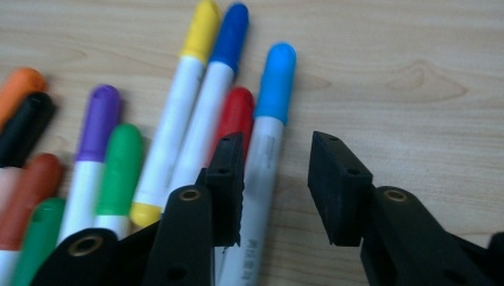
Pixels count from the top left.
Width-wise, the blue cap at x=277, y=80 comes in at 0.016 meters.
